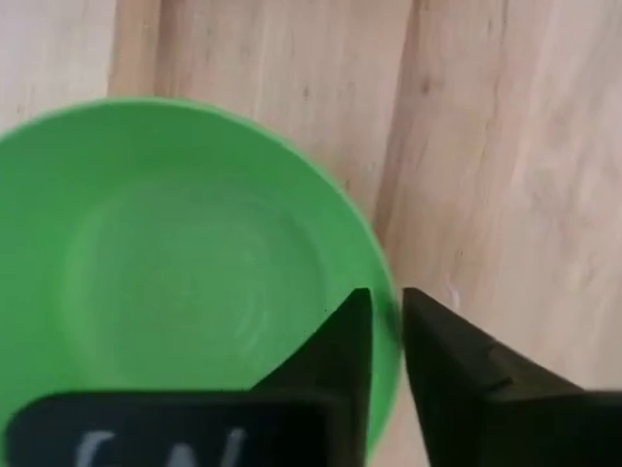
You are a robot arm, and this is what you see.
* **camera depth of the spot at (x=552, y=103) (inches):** 5.5
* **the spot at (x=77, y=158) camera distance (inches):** 4.7
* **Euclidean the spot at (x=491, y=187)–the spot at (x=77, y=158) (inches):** 5.1
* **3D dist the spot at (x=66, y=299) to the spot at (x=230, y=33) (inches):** 4.0
